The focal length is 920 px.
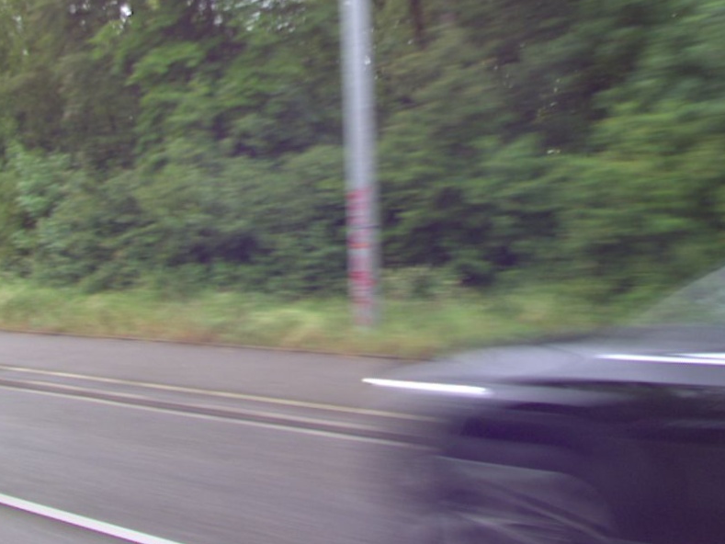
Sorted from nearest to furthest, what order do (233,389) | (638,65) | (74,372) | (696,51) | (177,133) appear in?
(233,389) < (74,372) < (696,51) < (638,65) < (177,133)

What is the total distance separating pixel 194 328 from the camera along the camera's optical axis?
13512mm

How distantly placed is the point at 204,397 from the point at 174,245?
7.63 metres

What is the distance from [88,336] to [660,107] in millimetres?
9432

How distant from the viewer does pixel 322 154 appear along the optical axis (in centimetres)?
1562

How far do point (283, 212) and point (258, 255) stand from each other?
1.06m

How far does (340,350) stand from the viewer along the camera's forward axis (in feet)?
39.2

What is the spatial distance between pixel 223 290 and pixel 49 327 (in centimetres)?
323

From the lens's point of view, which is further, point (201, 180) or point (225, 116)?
point (225, 116)

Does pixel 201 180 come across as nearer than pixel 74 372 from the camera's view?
No

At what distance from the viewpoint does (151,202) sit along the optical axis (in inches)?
642

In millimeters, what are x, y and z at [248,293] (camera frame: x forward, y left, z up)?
(15391, 1951, -352)

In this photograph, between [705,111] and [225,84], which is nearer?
[705,111]

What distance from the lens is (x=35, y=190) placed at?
20320 millimetres

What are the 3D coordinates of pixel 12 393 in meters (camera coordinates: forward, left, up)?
(10.38, 4.10, -1.39)

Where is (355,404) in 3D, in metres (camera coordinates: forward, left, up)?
(8.74, 0.08, -1.22)

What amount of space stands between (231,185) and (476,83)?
4.40m

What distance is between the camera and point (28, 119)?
28.3m

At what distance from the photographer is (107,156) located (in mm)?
25801

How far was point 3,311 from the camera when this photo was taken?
1688 cm

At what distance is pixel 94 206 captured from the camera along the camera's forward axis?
18.0 m

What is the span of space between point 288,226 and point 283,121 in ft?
10.5

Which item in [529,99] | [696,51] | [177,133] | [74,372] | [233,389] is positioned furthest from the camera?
[177,133]
